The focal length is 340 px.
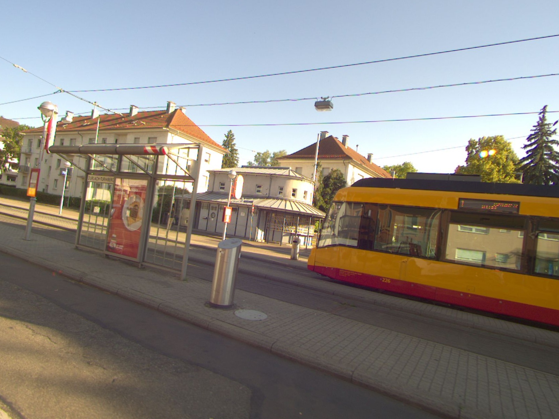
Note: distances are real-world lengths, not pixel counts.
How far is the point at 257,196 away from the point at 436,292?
21.3 m

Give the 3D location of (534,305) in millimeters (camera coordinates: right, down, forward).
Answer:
(5673, 2065, 7918)

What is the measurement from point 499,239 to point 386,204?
271cm

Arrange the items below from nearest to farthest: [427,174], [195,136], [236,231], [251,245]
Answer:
[427,174], [251,245], [236,231], [195,136]

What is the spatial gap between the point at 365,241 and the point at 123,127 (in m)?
40.8

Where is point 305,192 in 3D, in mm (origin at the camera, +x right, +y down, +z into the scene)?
(2127, -1327, 29104)

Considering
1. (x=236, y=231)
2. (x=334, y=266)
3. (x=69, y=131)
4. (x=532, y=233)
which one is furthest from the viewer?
(x=69, y=131)

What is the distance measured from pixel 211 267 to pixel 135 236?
3032 millimetres

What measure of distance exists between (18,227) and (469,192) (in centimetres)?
1567

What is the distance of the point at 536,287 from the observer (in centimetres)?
793

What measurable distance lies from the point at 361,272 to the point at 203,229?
70.0ft

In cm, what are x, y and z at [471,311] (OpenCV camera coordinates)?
(479, 246, 879)

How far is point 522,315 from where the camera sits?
7987 millimetres

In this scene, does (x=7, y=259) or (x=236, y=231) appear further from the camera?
(x=236, y=231)

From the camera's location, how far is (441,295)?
28.9 feet

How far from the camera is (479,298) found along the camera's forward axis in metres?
8.42

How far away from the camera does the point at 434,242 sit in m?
9.02

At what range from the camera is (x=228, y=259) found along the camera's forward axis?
5224mm

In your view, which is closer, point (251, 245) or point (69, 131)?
point (251, 245)

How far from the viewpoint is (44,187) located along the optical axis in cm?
5119

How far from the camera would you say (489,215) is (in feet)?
28.0

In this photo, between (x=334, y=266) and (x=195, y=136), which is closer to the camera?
(x=334, y=266)

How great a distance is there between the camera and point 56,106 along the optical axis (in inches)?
391
